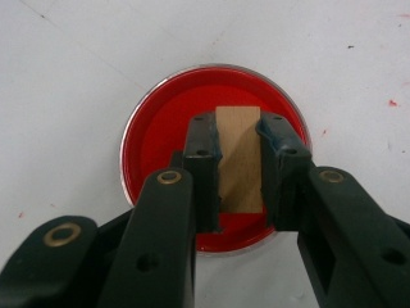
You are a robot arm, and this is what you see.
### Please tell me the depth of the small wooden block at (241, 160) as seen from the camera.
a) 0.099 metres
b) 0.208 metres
a) 0.099 metres

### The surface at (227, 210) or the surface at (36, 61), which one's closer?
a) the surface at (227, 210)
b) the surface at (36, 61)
a) the surface at (227, 210)

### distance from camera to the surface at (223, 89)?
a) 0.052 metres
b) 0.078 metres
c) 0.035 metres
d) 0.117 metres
d) 0.117 metres

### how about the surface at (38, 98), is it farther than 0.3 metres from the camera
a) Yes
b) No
b) No

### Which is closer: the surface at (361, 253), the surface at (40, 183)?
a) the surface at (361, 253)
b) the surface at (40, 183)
a) the surface at (361, 253)

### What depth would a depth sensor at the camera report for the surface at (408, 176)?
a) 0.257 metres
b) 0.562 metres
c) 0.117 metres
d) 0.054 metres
c) 0.117 metres

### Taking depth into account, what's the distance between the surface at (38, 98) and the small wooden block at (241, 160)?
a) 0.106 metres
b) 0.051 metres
a) 0.106 metres

